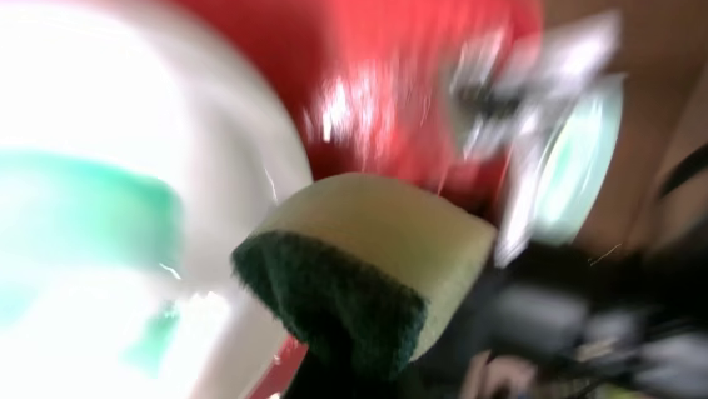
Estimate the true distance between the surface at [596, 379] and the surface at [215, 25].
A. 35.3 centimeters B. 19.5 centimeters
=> B
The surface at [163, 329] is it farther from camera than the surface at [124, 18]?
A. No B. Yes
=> B
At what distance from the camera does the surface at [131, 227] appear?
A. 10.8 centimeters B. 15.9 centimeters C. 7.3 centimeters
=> B
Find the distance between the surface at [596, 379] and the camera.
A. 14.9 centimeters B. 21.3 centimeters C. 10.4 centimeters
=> A
